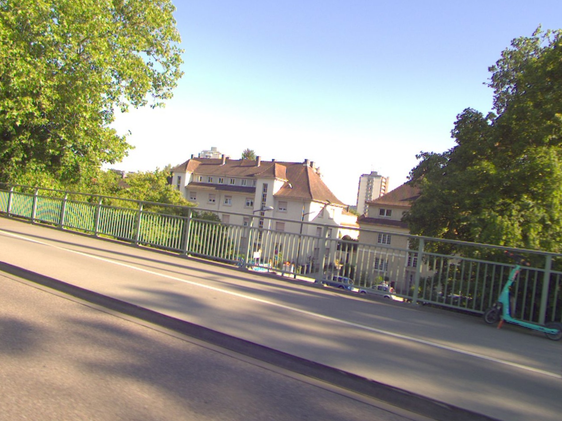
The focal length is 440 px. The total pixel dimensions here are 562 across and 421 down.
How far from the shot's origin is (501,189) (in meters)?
11.8

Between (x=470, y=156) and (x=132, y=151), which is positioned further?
(x=132, y=151)

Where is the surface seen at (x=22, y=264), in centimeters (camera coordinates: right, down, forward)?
(-480, 96, 804)

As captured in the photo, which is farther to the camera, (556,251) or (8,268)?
(556,251)

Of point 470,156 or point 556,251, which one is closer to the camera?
point 556,251

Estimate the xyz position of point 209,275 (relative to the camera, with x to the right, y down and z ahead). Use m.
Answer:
(-1.53, 1.35, 9.31)

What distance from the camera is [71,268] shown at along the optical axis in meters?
8.24

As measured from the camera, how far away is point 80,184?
19.2 metres

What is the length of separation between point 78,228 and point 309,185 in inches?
1945

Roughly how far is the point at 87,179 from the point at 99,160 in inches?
102

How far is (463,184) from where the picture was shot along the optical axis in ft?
47.2

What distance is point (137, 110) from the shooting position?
923 inches

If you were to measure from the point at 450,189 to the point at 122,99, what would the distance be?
565 inches

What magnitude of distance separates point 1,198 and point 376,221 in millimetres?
44570

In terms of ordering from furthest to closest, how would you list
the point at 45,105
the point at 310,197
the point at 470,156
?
the point at 310,197 → the point at 45,105 → the point at 470,156

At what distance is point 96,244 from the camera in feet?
41.0

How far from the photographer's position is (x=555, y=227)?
26.6 feet

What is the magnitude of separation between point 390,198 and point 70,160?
44.0 meters

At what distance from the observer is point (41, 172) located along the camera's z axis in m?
20.1

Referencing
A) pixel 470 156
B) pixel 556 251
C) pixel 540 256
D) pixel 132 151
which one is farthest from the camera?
pixel 132 151

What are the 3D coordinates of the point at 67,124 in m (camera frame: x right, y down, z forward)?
(-9.89, -3.85, 20.16)

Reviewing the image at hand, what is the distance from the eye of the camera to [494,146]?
16227mm

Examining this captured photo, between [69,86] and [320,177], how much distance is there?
175 ft
